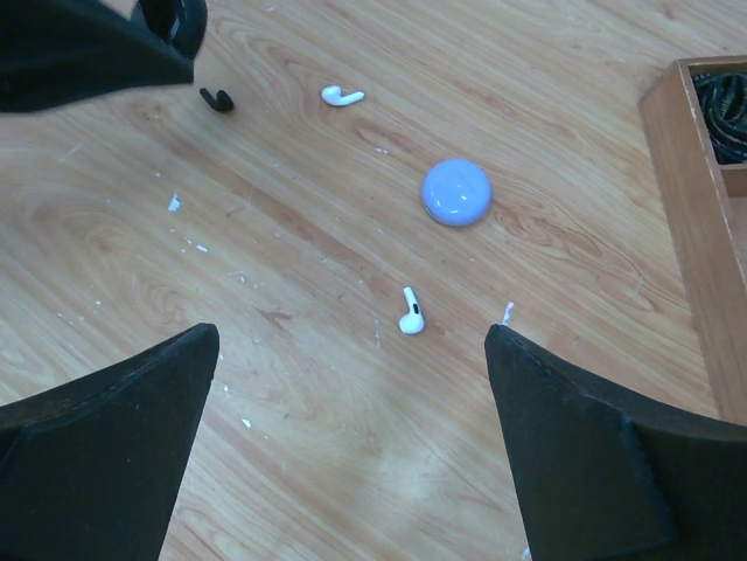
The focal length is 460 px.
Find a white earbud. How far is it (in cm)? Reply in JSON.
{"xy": [411, 324], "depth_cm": 30.2}
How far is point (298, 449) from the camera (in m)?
0.288
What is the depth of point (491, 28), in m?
0.385
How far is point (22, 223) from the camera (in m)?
0.326
